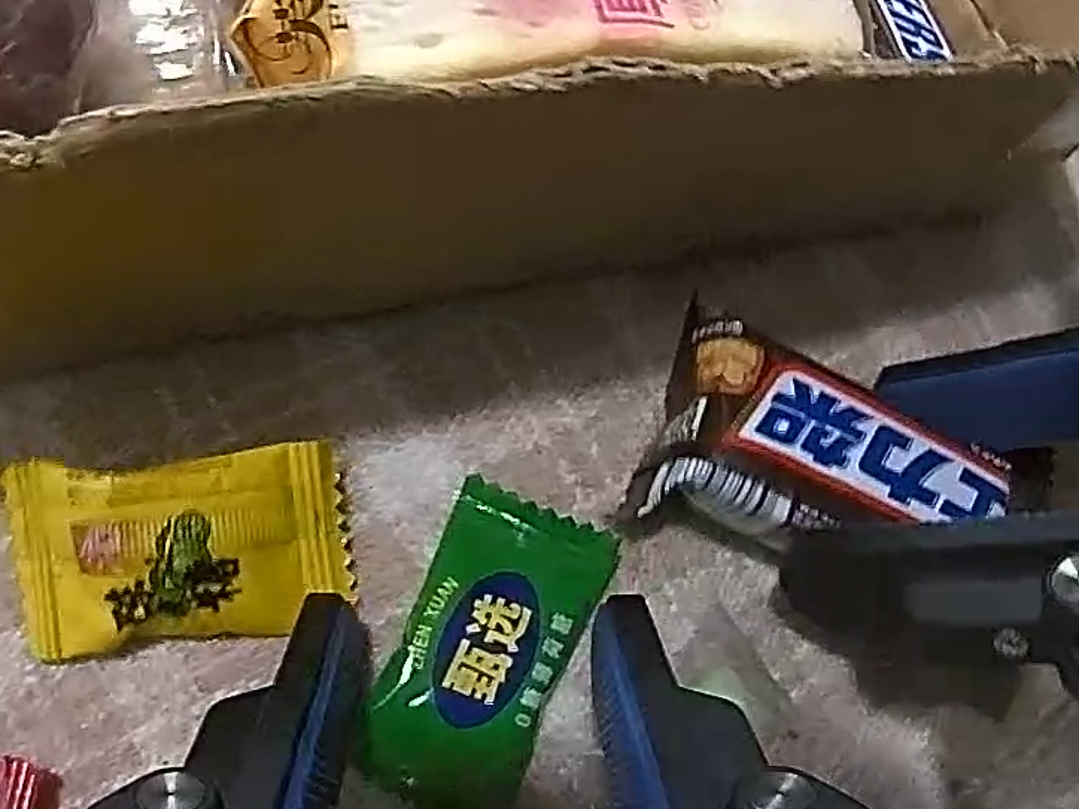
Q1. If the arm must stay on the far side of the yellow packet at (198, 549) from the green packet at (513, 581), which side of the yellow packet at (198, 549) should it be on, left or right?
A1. left

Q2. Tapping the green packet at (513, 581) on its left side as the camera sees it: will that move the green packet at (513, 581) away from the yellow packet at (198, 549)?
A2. yes

